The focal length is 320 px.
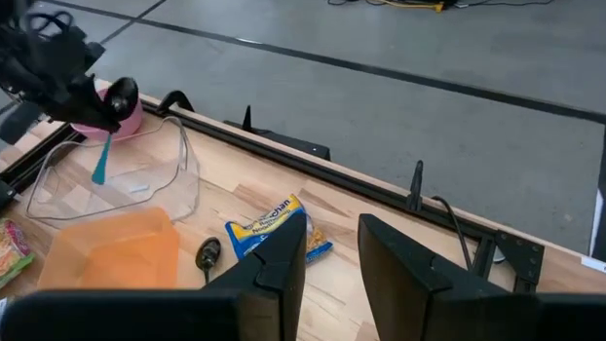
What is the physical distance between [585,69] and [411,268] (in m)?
2.582

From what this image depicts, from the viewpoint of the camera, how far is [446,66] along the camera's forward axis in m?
2.097

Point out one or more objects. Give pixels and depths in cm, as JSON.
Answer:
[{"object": "container", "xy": [118, 175], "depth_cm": 67.1}]

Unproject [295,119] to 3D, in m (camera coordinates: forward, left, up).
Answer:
(1.989, 0.046, 0.321)

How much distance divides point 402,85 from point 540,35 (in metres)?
1.071

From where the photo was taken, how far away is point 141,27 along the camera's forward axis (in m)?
3.113

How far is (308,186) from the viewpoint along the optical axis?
1.929ft

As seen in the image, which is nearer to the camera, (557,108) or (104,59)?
(557,108)

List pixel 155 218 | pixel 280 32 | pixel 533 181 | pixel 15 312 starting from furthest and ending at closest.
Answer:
1. pixel 280 32
2. pixel 533 181
3. pixel 155 218
4. pixel 15 312

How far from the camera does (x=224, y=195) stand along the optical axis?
0.601 metres

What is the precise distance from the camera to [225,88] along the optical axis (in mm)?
2302

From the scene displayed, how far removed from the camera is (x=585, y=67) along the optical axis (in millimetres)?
1922

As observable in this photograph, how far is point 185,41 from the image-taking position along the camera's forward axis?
2818 millimetres

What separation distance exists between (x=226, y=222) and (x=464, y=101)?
1.787 meters

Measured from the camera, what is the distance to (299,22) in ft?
8.945

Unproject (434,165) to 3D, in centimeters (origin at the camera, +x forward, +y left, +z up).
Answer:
(163.6, -67.8, 2.8)

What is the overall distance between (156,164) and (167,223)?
19.6cm

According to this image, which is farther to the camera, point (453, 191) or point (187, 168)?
point (453, 191)
